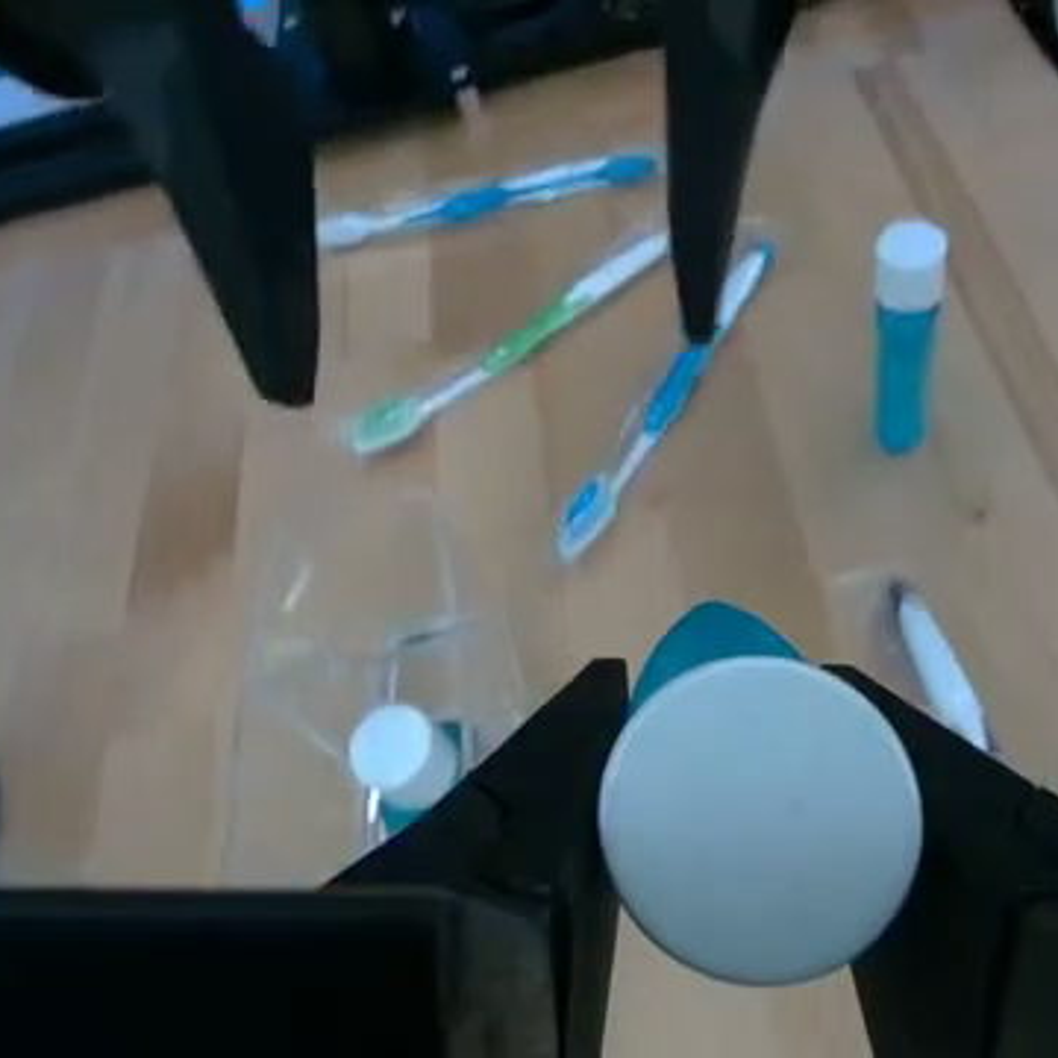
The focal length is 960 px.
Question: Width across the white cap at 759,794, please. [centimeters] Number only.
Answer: 2.3

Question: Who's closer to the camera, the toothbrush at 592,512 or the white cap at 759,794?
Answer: white cap

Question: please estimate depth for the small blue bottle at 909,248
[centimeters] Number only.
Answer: 30.7

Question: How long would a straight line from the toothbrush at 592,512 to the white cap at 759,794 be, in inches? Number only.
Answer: 12.1

